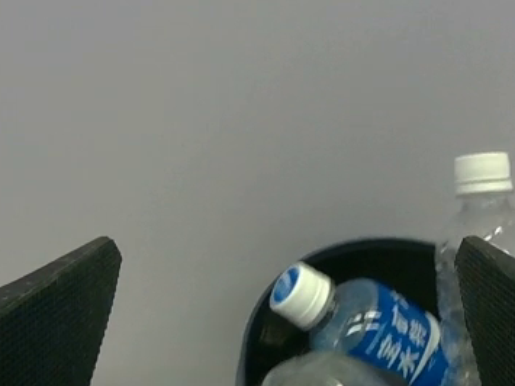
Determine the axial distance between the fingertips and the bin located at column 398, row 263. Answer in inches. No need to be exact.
6 in.

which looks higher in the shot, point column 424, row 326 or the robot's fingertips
The robot's fingertips.

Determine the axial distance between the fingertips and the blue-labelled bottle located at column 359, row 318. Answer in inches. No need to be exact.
3 in.

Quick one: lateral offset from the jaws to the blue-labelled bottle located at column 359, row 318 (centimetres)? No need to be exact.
Right 3 cm.

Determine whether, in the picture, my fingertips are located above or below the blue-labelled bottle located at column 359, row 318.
Above.

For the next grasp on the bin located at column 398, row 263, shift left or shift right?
Right.

